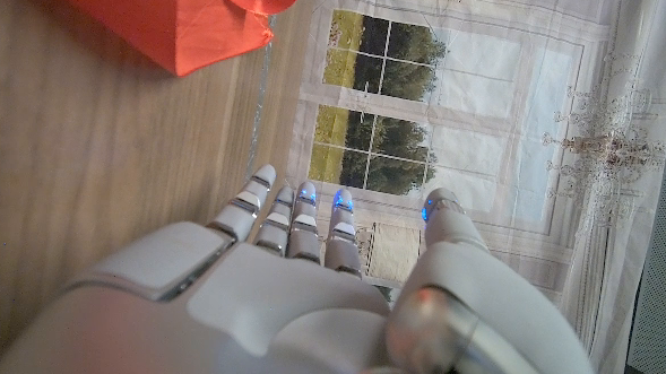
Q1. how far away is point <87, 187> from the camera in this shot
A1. 9.4 centimeters

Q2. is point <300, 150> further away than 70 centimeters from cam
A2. no

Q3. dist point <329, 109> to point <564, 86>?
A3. 52.4 centimeters

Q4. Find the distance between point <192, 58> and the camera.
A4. 14.7 centimeters

